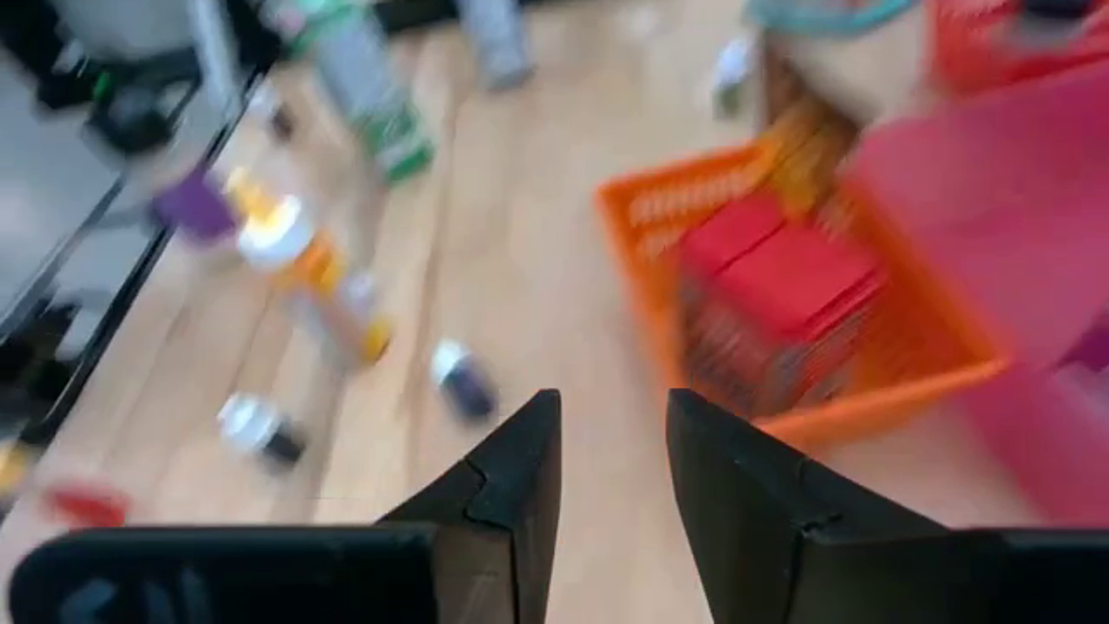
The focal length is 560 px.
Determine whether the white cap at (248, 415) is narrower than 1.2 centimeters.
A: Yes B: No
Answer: B
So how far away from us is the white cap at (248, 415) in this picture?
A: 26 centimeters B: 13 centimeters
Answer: A
